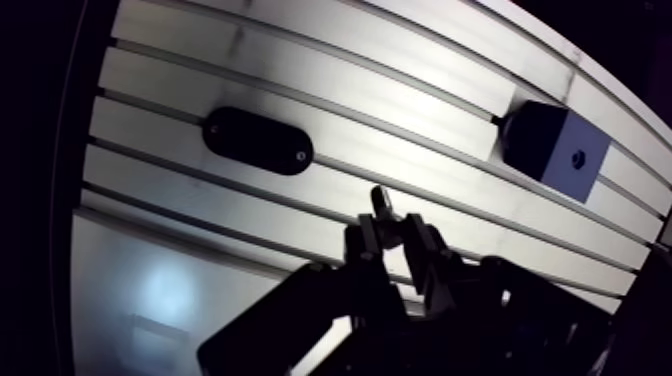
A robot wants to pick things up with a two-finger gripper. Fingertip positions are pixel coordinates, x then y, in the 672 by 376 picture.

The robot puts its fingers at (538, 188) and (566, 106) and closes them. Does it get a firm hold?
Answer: Yes

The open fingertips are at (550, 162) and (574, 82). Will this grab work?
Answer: No

